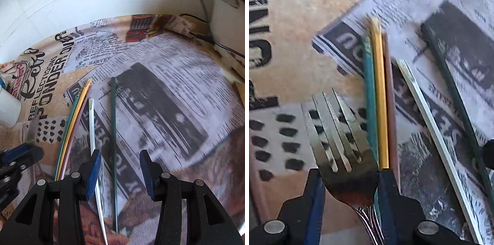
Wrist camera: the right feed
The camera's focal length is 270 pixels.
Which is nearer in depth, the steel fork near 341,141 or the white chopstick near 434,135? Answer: I'd say the steel fork.
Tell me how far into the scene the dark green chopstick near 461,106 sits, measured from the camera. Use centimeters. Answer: 20.0 centimeters from the camera.
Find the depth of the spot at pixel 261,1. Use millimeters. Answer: Estimated at 195 millimeters.
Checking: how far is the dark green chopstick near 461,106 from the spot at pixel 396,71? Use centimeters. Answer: I get 5.8 centimeters.
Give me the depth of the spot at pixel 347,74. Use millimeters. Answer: Its depth is about 189 millimeters.
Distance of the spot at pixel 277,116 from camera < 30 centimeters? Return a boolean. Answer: True
